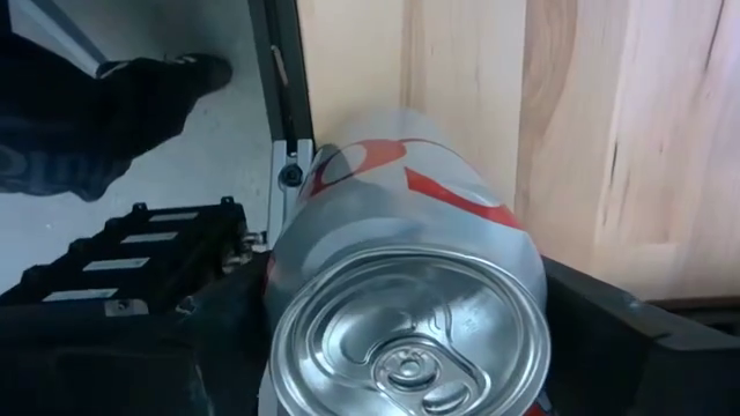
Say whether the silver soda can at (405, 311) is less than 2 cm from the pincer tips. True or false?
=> False.
